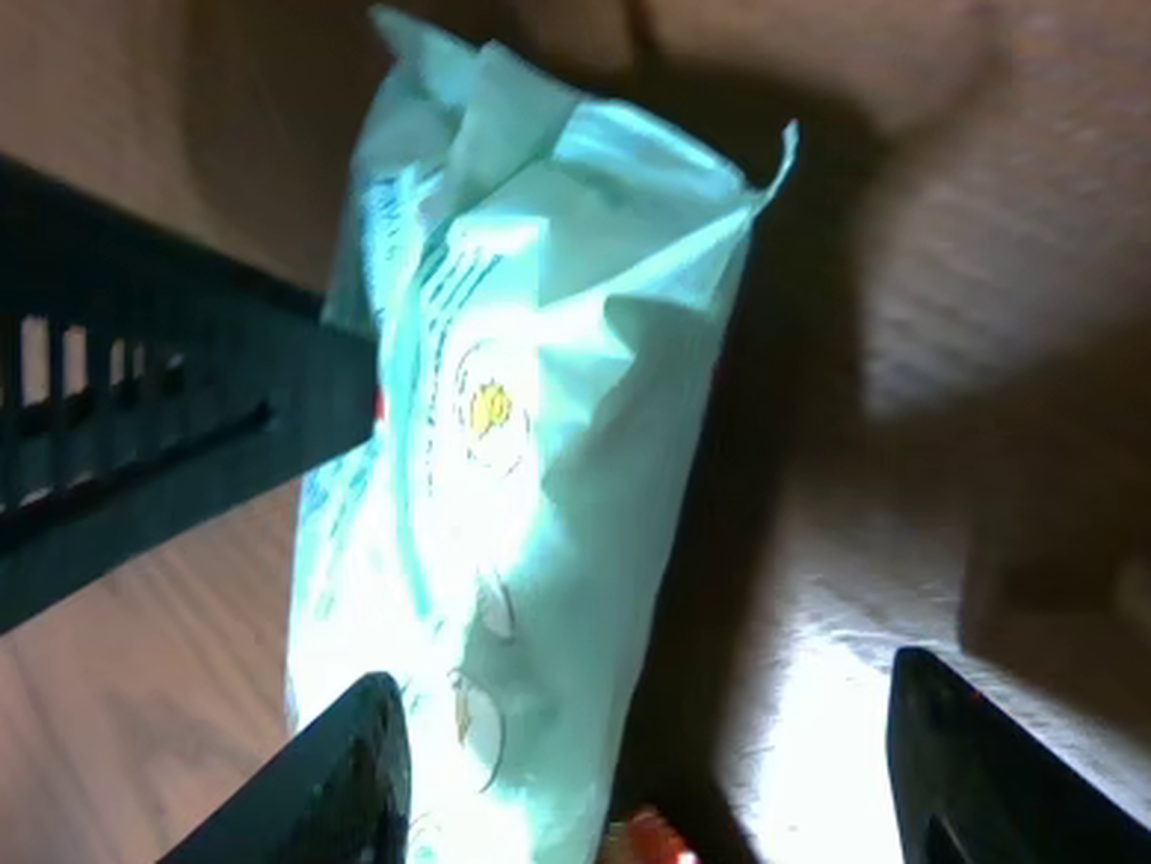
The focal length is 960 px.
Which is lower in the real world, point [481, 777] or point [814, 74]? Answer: point [814, 74]
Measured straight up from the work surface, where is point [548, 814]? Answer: ~1.0 inches
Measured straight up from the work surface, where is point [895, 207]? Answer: ~0.0 inches
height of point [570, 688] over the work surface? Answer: ~0.9 inches
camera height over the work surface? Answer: ~4.0 inches
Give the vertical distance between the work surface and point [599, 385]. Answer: ~0.9 inches
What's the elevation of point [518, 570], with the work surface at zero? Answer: ~1.0 inches
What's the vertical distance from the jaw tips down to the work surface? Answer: ~1.2 inches
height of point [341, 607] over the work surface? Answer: ~0.8 inches
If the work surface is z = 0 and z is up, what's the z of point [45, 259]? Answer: ~2.2 inches
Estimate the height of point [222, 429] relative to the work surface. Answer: ~1.3 inches
